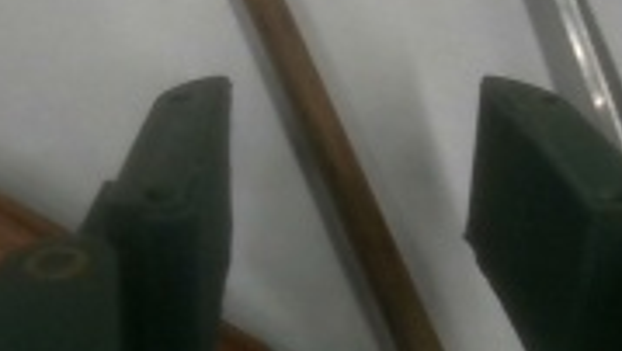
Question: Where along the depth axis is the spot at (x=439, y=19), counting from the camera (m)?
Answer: About 0.123 metres.

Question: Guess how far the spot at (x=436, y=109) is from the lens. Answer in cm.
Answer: Close to 12.4 centimetres.

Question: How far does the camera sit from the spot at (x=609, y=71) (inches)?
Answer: Maybe 5.0 inches.

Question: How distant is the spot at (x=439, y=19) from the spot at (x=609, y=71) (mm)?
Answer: Best guess: 30 millimetres.

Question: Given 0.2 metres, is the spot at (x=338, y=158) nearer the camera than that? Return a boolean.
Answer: true

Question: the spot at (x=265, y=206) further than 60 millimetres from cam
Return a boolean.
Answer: true

